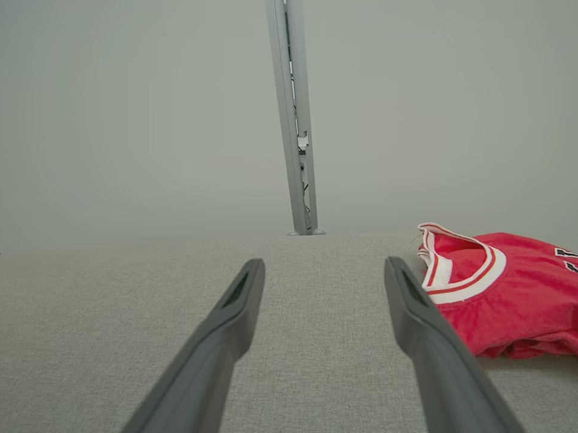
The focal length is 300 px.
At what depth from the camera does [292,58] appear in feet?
2.269

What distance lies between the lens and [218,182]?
0.812m

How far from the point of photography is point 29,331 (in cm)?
35.6

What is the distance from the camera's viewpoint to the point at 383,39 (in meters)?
0.643

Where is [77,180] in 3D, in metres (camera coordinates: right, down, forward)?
(-0.569, -0.095, 0.863)

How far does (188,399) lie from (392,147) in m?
0.740

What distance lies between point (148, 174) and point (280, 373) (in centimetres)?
72.1

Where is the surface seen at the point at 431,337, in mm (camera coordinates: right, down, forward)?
(36, 30, 69)

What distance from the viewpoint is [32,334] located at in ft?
1.150

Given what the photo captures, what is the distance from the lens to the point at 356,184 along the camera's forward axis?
0.766 metres

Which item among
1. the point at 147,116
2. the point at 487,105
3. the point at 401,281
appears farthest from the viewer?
the point at 147,116

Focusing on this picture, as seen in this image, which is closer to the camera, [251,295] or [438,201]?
[251,295]

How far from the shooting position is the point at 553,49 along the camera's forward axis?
0.584 m

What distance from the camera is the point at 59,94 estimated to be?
0.784 meters

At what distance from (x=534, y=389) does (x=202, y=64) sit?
805mm

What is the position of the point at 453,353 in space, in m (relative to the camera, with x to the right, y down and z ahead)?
(0.038, 0.032, 0.063)

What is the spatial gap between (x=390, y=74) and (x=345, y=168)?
230mm

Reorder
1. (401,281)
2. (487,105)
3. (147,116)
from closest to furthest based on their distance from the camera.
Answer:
(401,281)
(487,105)
(147,116)

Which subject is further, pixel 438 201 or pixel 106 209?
pixel 106 209

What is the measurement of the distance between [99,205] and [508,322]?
97.6cm

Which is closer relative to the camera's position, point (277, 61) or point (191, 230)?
point (277, 61)

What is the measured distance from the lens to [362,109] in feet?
2.296

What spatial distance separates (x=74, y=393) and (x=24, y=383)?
6.2cm
